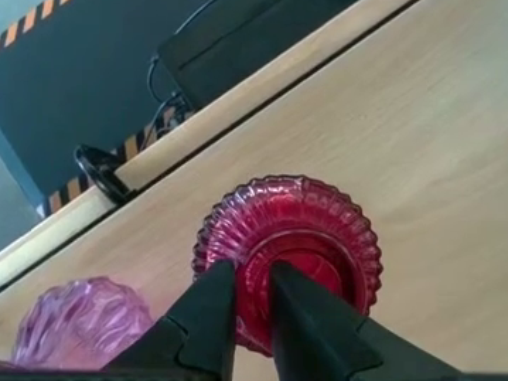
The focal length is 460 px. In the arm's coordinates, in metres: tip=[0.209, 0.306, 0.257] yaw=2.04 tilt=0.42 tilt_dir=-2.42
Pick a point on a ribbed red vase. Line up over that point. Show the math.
Ribbed red vase: at (286, 218)
Where the gripper would land: (263, 253)
Gap right in the picture ≈ 0.007 m
Gap up in the picture ≈ 0.014 m
Picture right, in the arm's axes = (cos(yaw), sin(yaw)) = (cos(2.04), sin(2.04)) = (-0.452, 0.892)
Picture up, in the arm's axes = (-sin(yaw), cos(yaw)) = (-0.892, -0.452)
Move = gap right × picture right + gap up × picture up = 0.007 × (-0.452, 0.892) + 0.014 × (-0.892, -0.452) = (-0.016, 0.000) m
Goal = tip + move = (0.209, 0.306) + (-0.016, 0.000) = (0.193, 0.306) m
Length of the move = √((-0.016)² + 0.000²) = 0.016 m
Lined up before the move (within 0.02 m)? 0.016 < 0.02, so yes
